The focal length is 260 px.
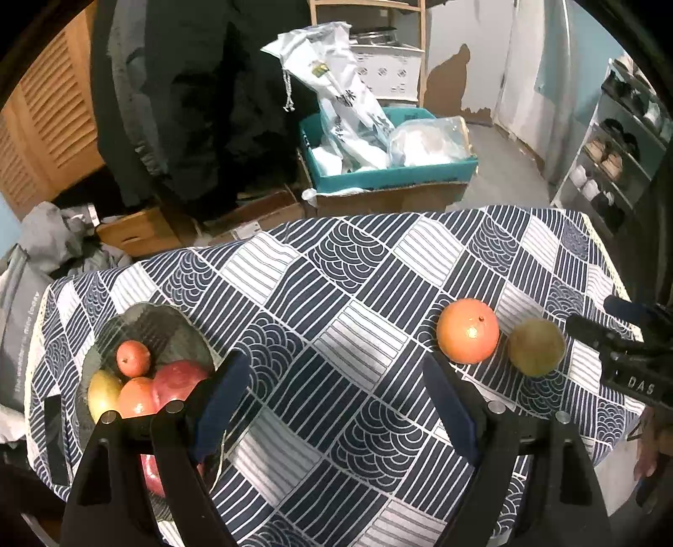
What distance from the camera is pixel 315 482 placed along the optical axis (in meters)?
0.17

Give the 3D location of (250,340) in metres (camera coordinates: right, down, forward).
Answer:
(-0.087, 0.058, 0.252)

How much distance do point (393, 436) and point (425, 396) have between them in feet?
0.17

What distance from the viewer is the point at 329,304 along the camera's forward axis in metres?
0.27

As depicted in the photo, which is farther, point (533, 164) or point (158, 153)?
point (533, 164)

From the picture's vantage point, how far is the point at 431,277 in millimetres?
293

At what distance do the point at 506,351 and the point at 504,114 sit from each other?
184.4 cm

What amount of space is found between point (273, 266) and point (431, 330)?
18.8cm

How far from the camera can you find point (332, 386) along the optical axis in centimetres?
22.1

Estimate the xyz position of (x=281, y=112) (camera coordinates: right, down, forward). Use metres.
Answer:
(-0.110, -0.351, 0.438)

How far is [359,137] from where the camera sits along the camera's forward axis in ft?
1.53

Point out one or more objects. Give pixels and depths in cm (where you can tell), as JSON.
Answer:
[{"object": "glass bowl", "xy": [168, 326]}, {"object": "shoe rack", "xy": [610, 156]}, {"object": "yellow-green mango", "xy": [536, 346], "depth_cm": 18.9}, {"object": "table", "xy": [358, 269], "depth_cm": 29.1}]

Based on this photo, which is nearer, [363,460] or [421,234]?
[363,460]

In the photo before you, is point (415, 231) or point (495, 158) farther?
point (495, 158)

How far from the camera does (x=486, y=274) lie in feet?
0.97

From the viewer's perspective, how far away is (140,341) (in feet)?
0.84

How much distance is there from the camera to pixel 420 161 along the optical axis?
465mm

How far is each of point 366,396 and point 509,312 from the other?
20.8 cm
